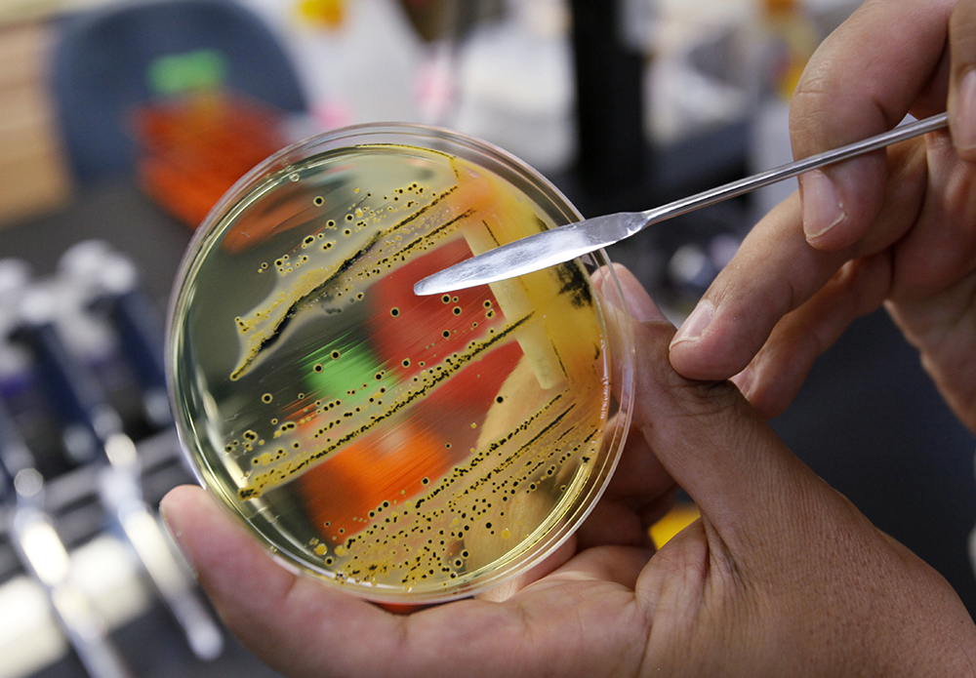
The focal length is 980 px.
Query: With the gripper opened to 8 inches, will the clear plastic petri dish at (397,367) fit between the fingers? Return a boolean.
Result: True
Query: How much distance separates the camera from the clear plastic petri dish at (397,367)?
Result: 7.6 inches
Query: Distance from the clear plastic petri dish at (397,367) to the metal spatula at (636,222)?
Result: 2.1 inches
